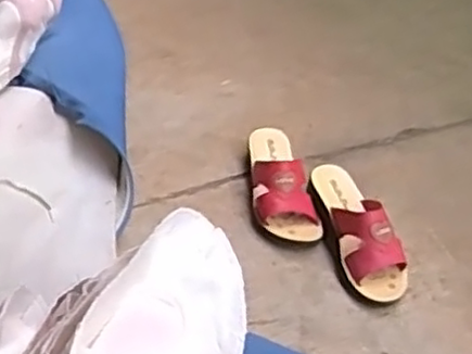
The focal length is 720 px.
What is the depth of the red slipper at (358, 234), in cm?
99.6
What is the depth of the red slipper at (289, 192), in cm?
106.0
